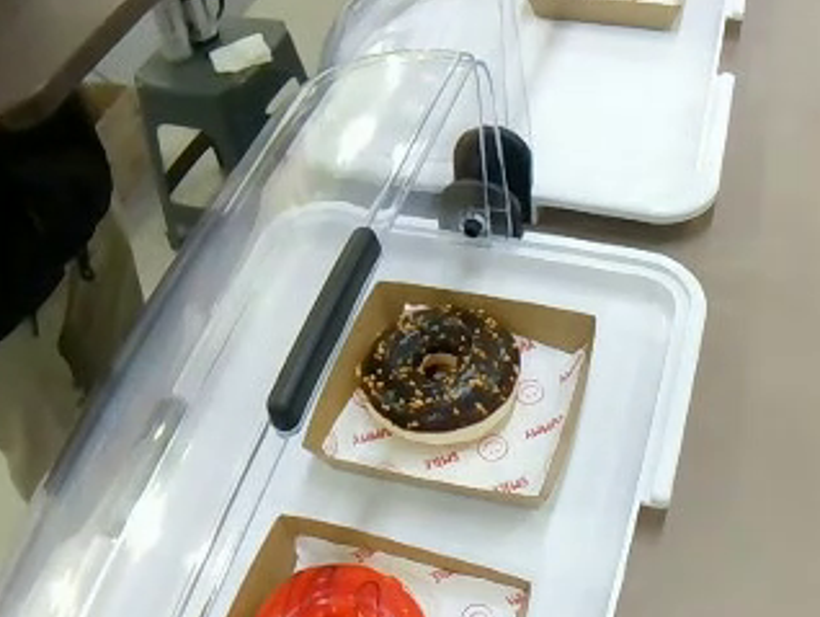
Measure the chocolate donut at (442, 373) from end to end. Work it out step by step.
True size ≈ 9.2 cm
Edge pixels: (359, 374), (517, 374)
Apparent size = 517 - 359 = 158 px
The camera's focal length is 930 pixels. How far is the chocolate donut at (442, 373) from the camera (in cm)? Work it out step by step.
Depth = focal length × true size / apparent size = 930 × 9.2 / 158 = 54.2 cm
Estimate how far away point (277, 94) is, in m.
1.700
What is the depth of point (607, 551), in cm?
49.7
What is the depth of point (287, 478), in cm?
52.6
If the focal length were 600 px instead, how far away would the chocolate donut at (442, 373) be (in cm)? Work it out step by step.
Depth = focal length × true size / apparent size = 600 × 9.2 / 158 = 34.9 cm
